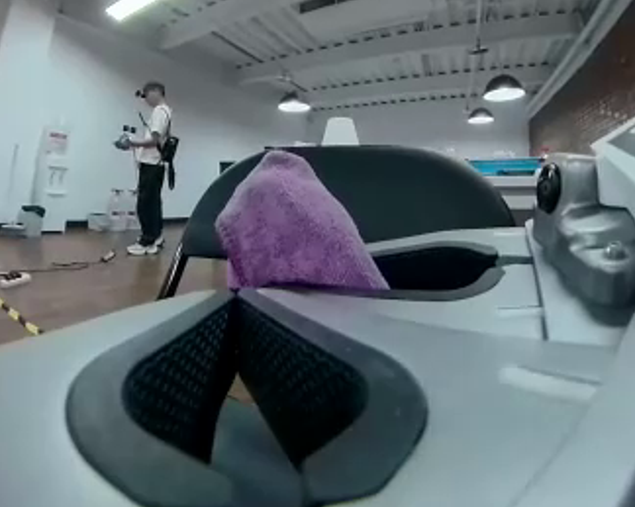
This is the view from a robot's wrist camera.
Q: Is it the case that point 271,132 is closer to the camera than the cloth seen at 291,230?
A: no
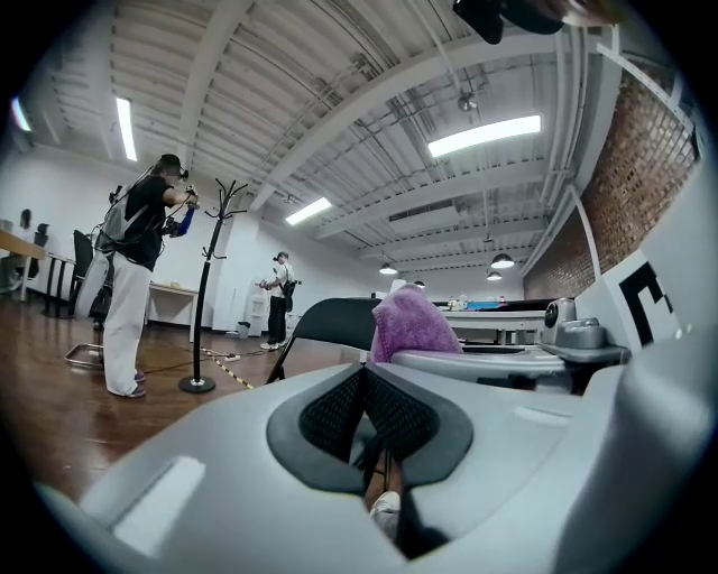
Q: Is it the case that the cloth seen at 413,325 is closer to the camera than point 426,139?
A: yes
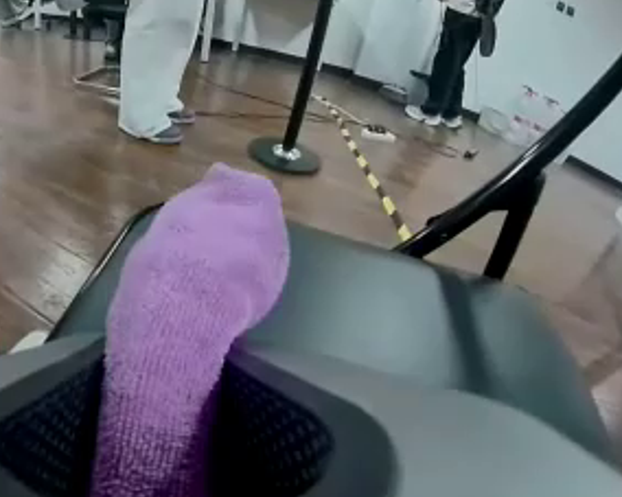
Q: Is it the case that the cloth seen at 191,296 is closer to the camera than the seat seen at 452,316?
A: yes
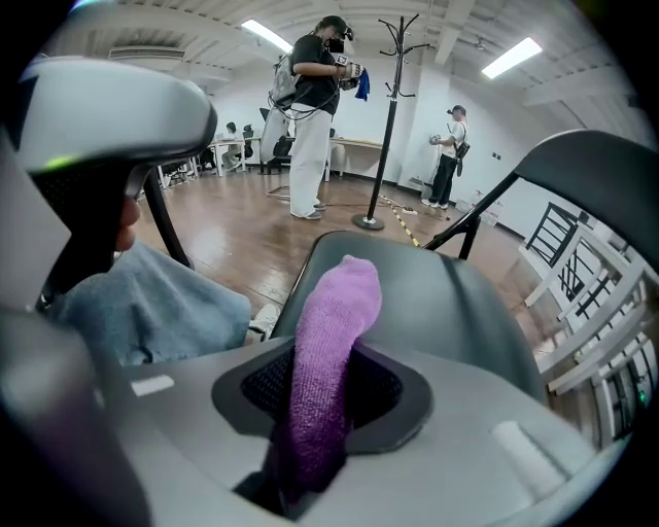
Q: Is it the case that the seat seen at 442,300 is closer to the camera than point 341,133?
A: yes
